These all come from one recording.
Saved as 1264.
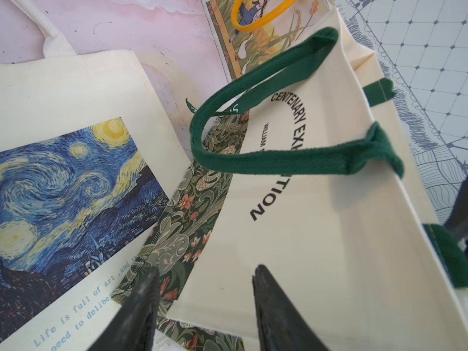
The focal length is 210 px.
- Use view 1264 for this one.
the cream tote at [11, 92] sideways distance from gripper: left by 22 centimeters
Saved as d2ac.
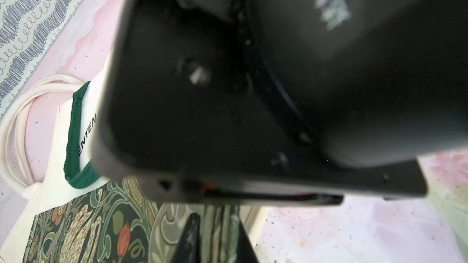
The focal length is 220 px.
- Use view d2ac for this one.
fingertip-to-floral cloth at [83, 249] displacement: left by 13 centimeters, down by 14 centimeters, forward by 7 centimeters
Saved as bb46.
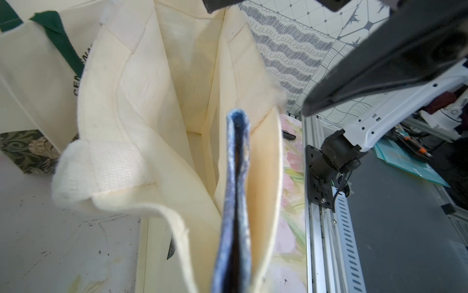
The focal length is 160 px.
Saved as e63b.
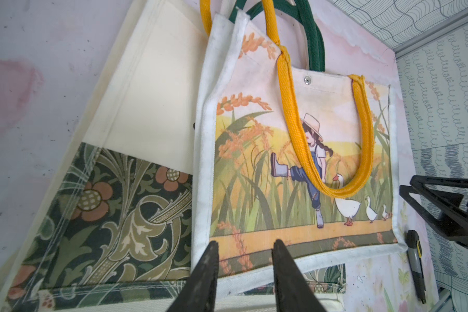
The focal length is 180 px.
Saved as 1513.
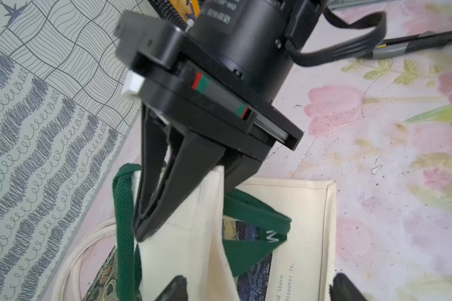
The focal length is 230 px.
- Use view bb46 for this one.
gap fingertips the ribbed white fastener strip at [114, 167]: 7 centimeters
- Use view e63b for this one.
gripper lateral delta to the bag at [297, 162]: right by 6 centimeters
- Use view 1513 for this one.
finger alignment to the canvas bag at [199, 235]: left by 3 centimeters, up by 0 centimeters
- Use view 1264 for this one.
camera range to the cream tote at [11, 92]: 23 centimeters
